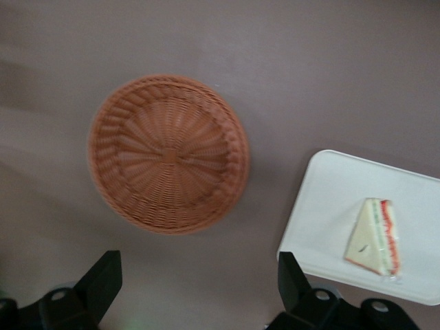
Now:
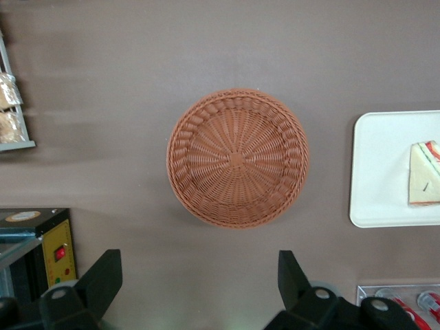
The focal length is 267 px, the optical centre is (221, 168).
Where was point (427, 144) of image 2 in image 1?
[382, 202]
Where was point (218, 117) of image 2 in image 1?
[162, 104]
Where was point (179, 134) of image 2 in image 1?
[111, 109]
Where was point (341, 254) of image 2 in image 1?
[258, 289]
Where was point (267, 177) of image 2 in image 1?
[200, 185]
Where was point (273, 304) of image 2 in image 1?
[173, 318]
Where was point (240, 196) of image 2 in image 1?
[165, 196]
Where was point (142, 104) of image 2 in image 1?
[85, 63]
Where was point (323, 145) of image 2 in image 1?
[271, 169]
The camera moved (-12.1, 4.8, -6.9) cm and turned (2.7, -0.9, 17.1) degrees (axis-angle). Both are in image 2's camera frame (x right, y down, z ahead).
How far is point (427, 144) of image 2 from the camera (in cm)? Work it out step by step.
Same point in image 1: (382, 202)
Lens distortion: small
Corrected for the turn = (382, 202) rotated by (-2.7, 0.9, -17.1) degrees = (393, 165)
Disparity in x = 393 − 427 = -34 px
Pixels from centre = 393 − 221 = 172 px
Depth = (focal length × move right − pixels from centre × move ahead) ÷ disparity = (267 × (-12.1) − 172 × (-6.9)) ÷ (-34) = (-3230.7 − (-1186.8)) ÷ (-34) = -2043.9 ÷ (-34) = 60.1 cm
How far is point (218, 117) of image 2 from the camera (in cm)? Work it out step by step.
Same point in image 1: (162, 104)
Lens distortion: small
Corrected for the turn = (162, 104) rotated by (-2.7, 0.9, -17.1) degrees = (153, 136)
Disparity in x = 153 − 218 = -65 px
Pixels from centre = 153 − 221 = -68 px
Depth = (focal length × move right − pixels from centre × move ahead) ÷ disparity = (267 × (-12.1) − (-68) × (-6.9)) ÷ (-65) = (-3230.7 − 469.2) ÷ (-65) = -3699.9 ÷ (-65) = 56.9 cm
